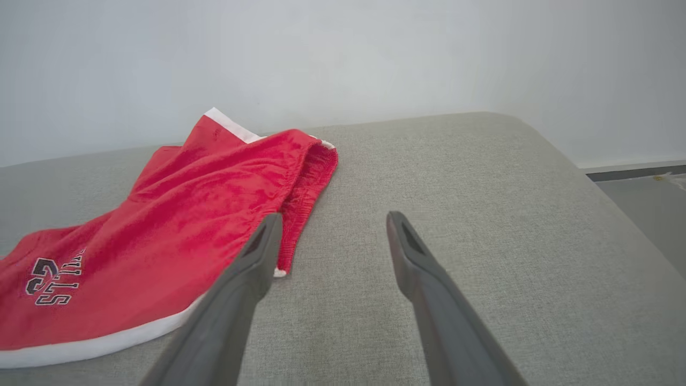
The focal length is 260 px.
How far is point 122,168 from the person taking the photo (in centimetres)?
38.8

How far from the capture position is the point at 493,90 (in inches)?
21.70

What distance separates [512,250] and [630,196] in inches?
32.35

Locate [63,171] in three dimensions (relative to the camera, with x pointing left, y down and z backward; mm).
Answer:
(454, -68, -401)

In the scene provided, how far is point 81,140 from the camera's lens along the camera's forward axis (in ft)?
1.930

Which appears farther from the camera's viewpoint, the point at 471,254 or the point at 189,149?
the point at 189,149

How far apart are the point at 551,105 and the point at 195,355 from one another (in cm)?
77.3

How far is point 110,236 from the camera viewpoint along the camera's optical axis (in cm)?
26.0

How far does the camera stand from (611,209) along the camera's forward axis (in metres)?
0.283

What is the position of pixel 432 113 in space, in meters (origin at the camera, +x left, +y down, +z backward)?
(-0.198, -0.224, -0.583)

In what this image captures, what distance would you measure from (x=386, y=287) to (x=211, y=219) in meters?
0.190

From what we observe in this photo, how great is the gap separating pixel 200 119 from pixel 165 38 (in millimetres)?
221

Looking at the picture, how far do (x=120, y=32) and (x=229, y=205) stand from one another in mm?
457

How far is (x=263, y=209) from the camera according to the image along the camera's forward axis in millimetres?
264

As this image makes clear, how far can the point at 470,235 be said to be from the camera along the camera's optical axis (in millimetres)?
260

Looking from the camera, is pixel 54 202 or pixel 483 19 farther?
pixel 483 19

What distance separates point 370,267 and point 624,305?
0.219m

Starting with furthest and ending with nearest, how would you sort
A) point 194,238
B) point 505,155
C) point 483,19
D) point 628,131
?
point 628,131 > point 483,19 > point 505,155 > point 194,238

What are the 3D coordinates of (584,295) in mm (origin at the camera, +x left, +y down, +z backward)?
(-208, 71, -217)

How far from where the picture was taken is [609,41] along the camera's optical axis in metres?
0.486

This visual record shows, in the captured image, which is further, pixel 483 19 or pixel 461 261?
pixel 483 19

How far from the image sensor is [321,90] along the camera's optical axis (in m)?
0.544

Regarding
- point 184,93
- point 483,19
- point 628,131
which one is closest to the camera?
point 483,19
